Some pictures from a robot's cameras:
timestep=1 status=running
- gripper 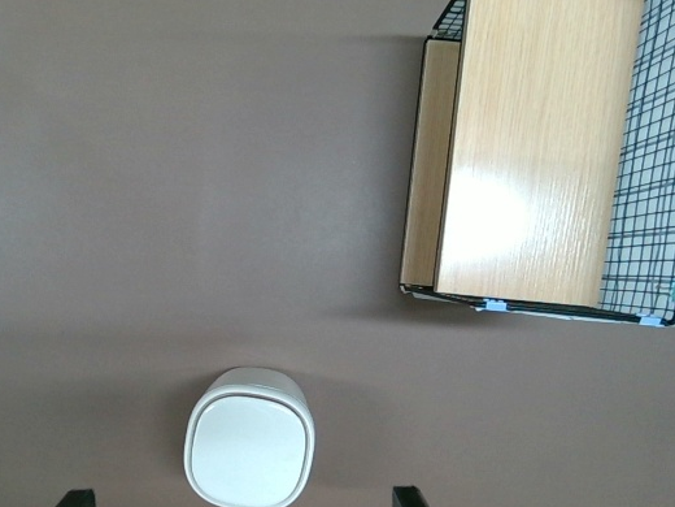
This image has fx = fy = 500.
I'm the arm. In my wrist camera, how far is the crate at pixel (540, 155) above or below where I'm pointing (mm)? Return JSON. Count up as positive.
{"up_mm": 158}
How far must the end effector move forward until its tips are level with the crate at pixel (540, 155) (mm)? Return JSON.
{"value_mm": 333}
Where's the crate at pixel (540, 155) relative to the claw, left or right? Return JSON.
{"value": "right"}
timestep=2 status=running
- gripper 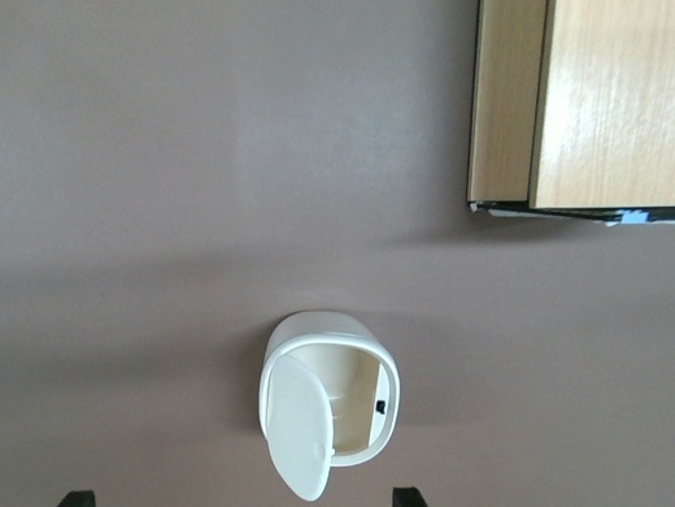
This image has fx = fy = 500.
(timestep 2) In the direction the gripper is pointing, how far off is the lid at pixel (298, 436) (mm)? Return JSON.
{"value_mm": 274}
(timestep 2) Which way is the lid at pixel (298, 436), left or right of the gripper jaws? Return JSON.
{"value": "right"}
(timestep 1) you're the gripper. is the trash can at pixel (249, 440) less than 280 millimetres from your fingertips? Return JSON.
{"value": false}
